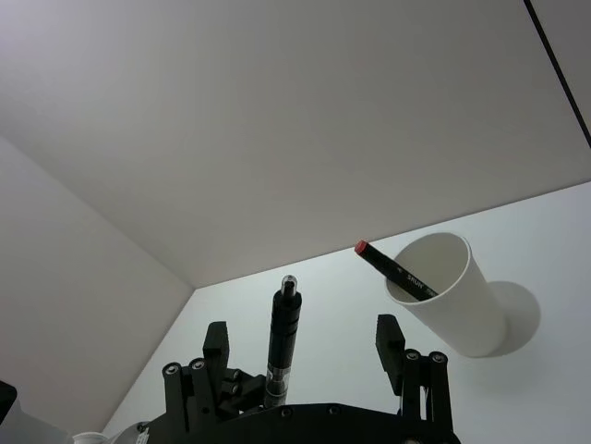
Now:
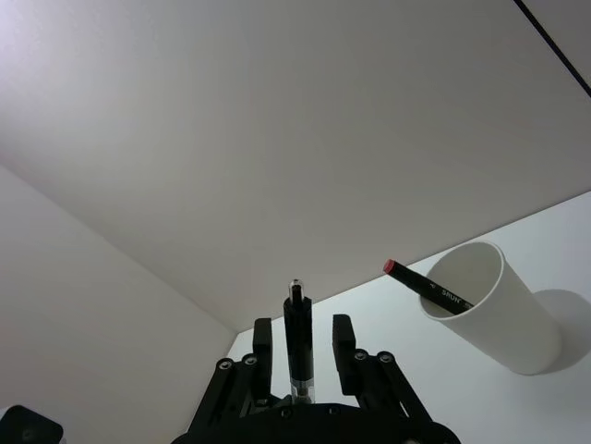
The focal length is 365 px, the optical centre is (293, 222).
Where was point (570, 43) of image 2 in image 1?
[564, 46]
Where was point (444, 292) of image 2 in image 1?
[409, 277]
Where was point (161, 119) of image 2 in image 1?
[132, 62]
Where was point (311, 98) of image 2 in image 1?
[300, 63]
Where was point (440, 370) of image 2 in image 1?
hidden
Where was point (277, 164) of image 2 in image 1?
[255, 127]
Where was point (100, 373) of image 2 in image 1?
[50, 321]
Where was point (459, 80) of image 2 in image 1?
[452, 66]
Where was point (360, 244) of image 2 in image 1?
[330, 217]
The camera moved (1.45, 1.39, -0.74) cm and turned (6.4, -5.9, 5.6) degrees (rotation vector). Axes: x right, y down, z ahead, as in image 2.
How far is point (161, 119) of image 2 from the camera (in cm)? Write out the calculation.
In image 1: (132, 62)
Lens distortion: small
Corrected for the turn = (132, 62) rotated by (-6.4, 5.9, -5.6) degrees = (169, 127)
Disparity in x = 169 − 161 = 8 px, too small to triangulate
Depth by eye ≈ 59.4 cm
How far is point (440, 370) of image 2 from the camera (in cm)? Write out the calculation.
In image 1: hidden, so can't triangulate
Depth by eye ≈ 43.3 cm
